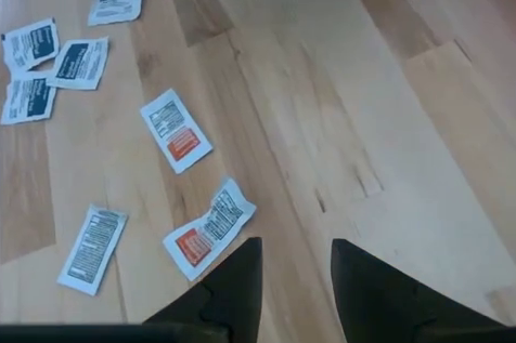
<question>Compute the x-y correction (end-effector frame, no approach) needed to point the gripper at the crinkled white printed packet located at <84, 269>. Report lengths in mm. Tell me briefly.</question>
<answer>131 millimeters left and 75 millimeters down should do it.</answer>
<question>If the gripper moves 300 millimeters in the direction it points, is it still short of the crinkled white printed packet located at <84, 269>, or not?</question>
<answer>No.</answer>
